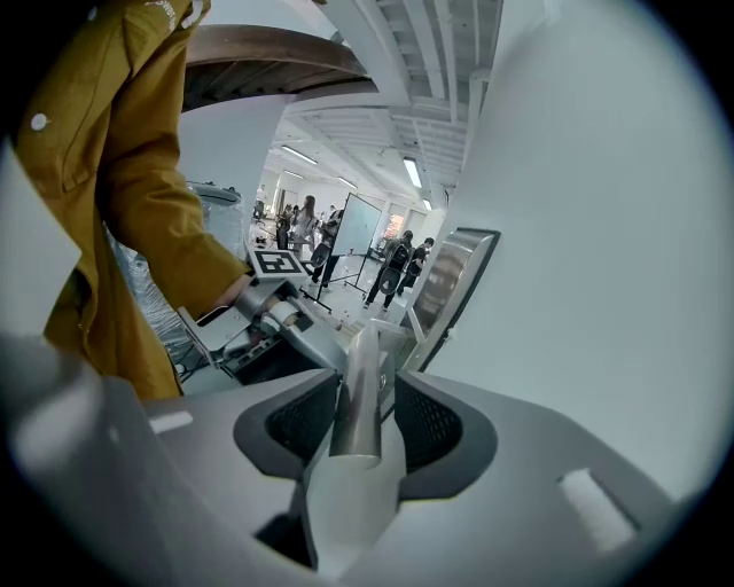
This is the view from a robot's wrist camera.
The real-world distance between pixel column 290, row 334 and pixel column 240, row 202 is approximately 3.5 ft.
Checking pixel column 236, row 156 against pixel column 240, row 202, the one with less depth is pixel column 240, row 202.
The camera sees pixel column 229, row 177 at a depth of 4.9 ft.
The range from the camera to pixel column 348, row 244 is 8.6 ft.
